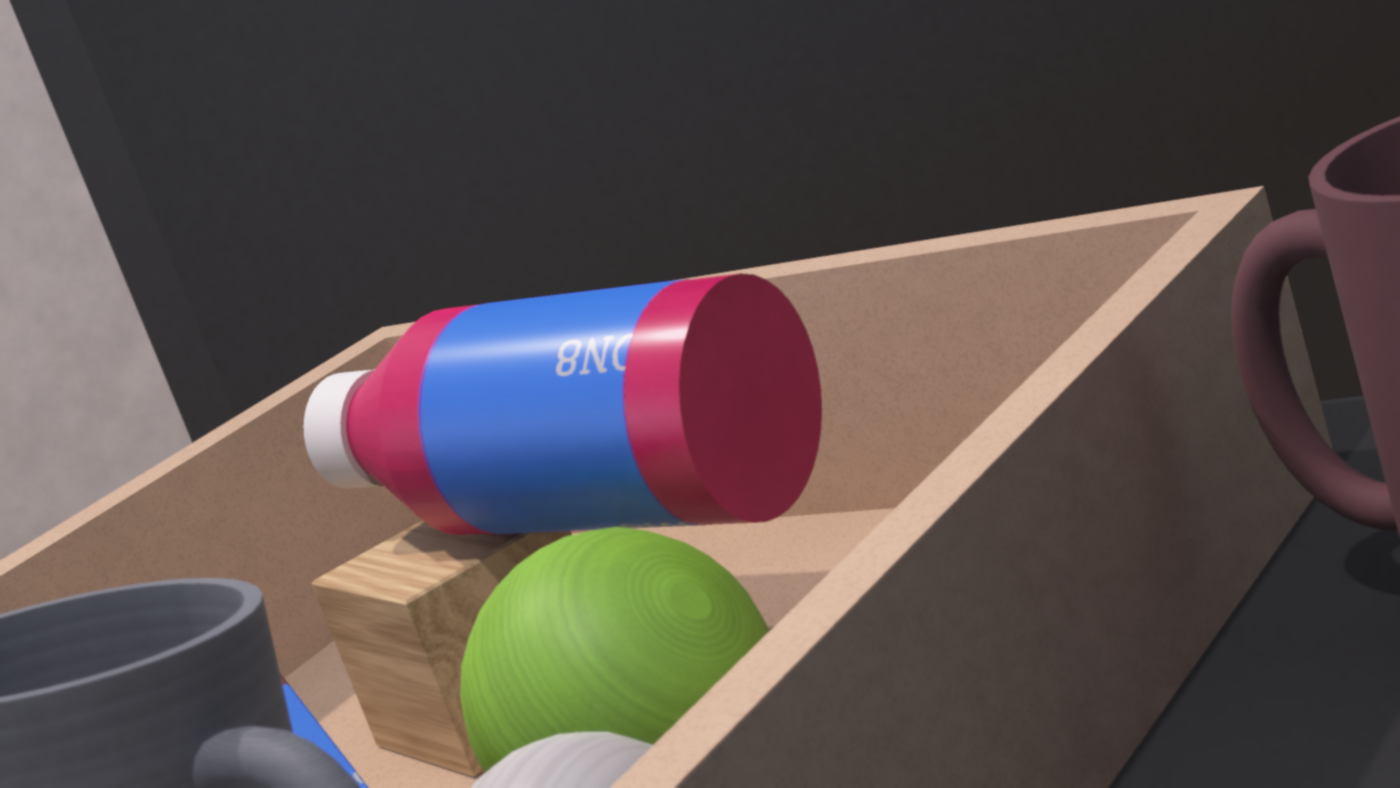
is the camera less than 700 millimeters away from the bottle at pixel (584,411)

Yep

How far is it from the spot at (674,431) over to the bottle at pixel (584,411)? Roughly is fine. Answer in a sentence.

The real-world distance between the spot at (674,431) and the bottle at pixel (584,411) is approximately 25 millimeters.

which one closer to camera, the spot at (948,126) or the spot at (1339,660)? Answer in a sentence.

Of the spot at (948,126) and the spot at (1339,660), the lower depth value goes to the spot at (1339,660).

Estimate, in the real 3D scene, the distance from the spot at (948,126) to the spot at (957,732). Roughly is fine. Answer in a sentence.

The estimated distance from the spot at (957,732) to the spot at (948,126) is 570 millimeters.

